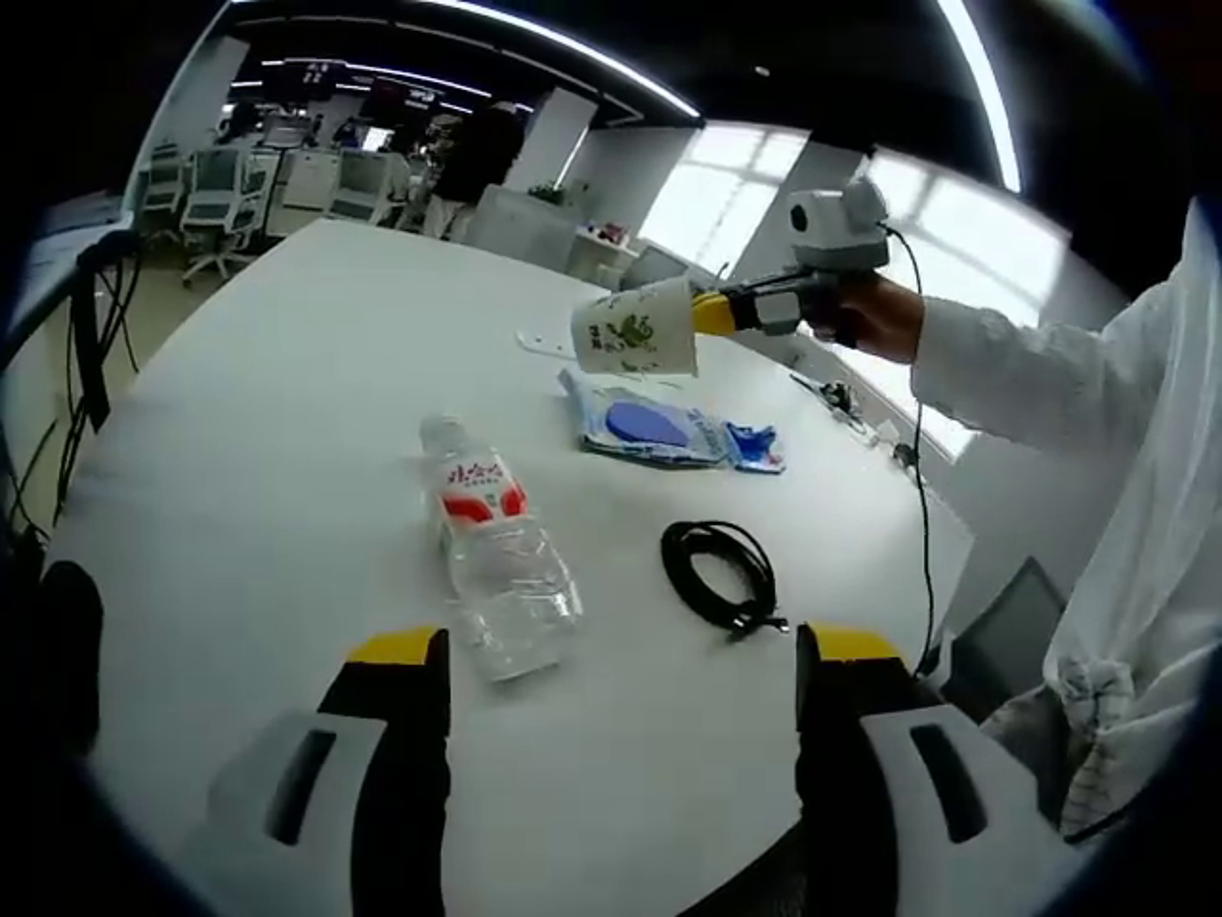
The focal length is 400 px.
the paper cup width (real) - 5.7 cm
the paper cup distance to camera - 26.4 cm
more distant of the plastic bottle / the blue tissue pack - The blue tissue pack
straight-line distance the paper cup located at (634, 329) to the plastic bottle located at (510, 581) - 17.9 cm
